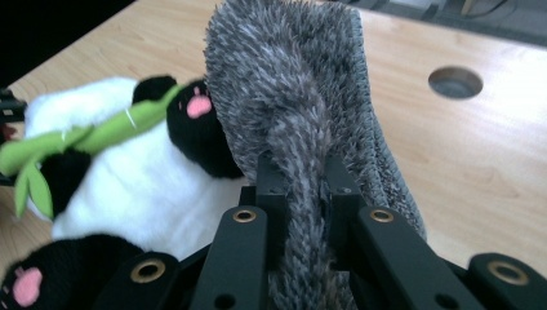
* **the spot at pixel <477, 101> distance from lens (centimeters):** 27.2
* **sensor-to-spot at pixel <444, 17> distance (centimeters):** 133.1
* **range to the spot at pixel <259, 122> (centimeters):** 9.6
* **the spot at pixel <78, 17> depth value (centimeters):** 54.7
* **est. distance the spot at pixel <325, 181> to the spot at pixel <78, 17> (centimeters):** 67.2
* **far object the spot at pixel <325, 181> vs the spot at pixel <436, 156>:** spot at pixel <436, 156>
